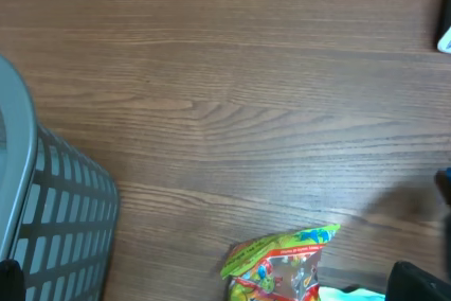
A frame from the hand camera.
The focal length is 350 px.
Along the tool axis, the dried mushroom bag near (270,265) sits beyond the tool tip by 22.2 cm.
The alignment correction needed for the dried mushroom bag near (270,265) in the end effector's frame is 7.9 cm to the right and 20.4 cm down.
